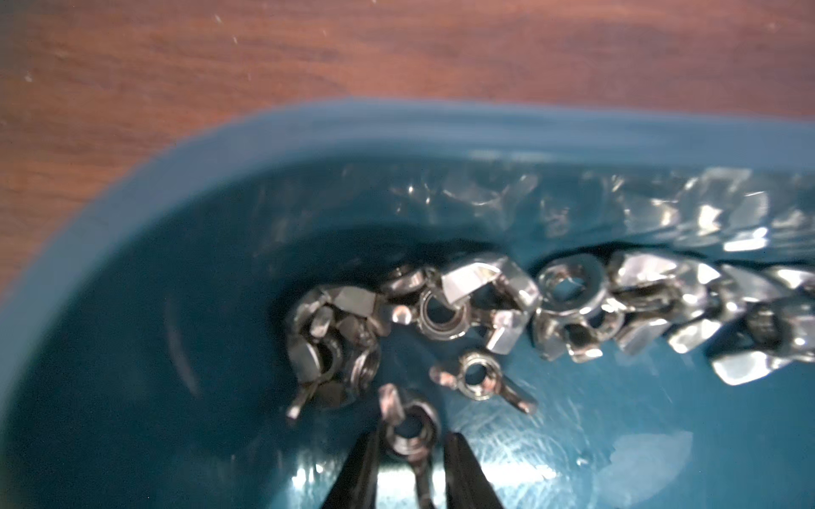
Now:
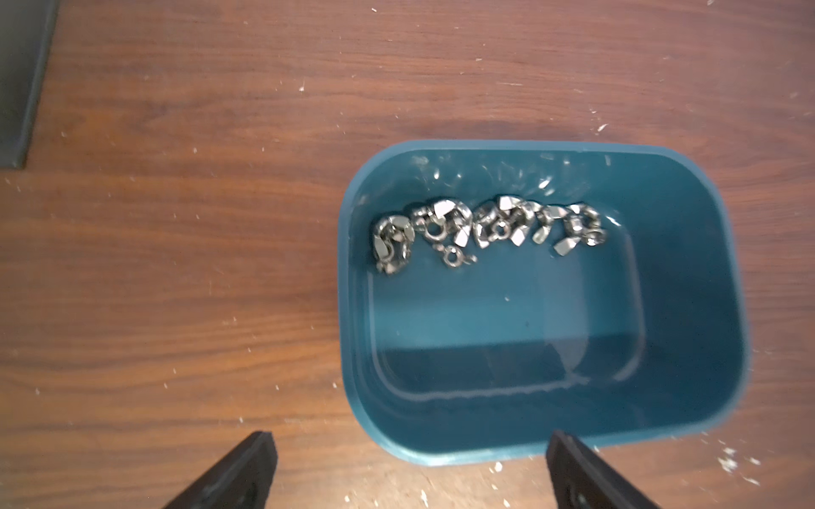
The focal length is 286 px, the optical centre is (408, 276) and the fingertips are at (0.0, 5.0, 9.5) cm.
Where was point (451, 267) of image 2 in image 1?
[470, 398]
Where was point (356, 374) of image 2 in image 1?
out of view
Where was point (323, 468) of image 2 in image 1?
out of view
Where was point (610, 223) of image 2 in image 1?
out of view
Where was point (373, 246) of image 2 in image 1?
[283, 353]
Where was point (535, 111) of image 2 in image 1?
out of view
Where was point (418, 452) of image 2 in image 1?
out of view
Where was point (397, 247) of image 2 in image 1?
[344, 355]
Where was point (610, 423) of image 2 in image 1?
out of view
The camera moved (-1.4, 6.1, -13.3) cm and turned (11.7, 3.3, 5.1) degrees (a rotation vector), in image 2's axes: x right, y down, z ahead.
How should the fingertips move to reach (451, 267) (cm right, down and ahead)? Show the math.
Match in image 1: (470, 398)
Lens distortion: small
With the camera's turn undone = (470, 398) rotated by (-11.7, -3.3, -5.1) degrees = (474, 466)
Shift in y = 466 - 267 = 199 px
Pixels from centre = 466 - 276 = 190 px
Depth = (focal length · move down - pixels from centre · move ahead) / shift = (286 · 6.1 - 190 · (-13.3)) / 199 = (1744.6 - (-2527)) / 199 = 4271.6 / 199 = 21.5 cm
Right of the camera = (x - centre x) · depth / focal length = (451 - 408) · 21.5 / 286 = 3.2 cm
Down from the camera = (y - centre y) · depth / focal length = (267 - 276) · 21.5 / 286 = -0.7 cm
Offset = (right, down, depth) - fingertips = (3.2, -0.7, 21.5) - (0.0, 5.0, 9.5) = (3.2, -5.7, 12.0) cm
Would closing now pinch that exact spot? no
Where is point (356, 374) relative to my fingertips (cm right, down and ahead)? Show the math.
Match in image 1: out of view, so can't triangulate
Estimated depth ≈ 15.0 cm
Right of the camera ≈ -2.7 cm
Down from the camera ≈ 4.8 cm
Offset = (right, down, depth) - fingertips = (-2.7, 4.8, 15.0) - (0.0, 5.0, 9.5) = (-2.7, -0.2, 5.5) cm
Would closing now pinch that exact spot? no
